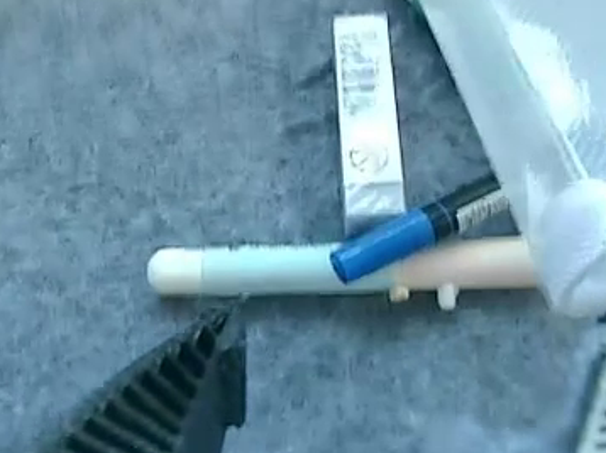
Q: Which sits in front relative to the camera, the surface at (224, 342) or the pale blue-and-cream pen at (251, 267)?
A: surface at (224, 342)
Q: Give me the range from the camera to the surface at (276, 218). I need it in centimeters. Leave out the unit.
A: 21.4
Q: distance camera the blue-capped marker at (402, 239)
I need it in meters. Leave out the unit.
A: 0.195
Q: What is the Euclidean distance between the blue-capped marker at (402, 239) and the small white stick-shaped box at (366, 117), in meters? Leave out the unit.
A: 0.038
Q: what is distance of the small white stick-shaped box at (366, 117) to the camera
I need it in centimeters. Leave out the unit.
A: 21.0
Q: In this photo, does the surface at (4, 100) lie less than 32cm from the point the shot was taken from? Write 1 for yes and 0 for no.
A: 1
